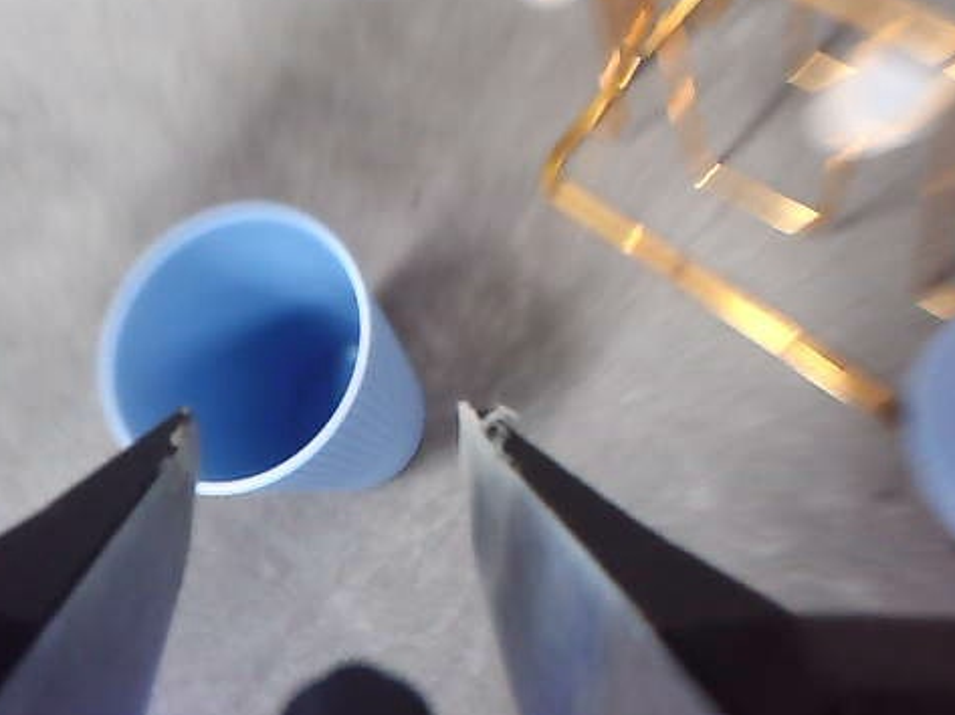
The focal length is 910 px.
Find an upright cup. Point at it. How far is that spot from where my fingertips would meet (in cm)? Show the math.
Where the fingertips would meet: pixel (344, 433), depth ≈ 13.4 cm
Upright cup: pixel (253, 348), depth ≈ 32.1 cm
Forward = object depth - fingertip depth = 32.1 - 13.4 = 18.7 cm
Right of the fingertips ≈ -3.2 cm
Down from the fingertips ≈ 0.6 cm
Distance = √(forward² + right² + down²) = √(18.7² + (-3.2)² + 0.6²) = 19.0 cm
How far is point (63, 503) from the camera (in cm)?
9.8
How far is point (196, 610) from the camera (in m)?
0.34
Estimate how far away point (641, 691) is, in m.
0.08
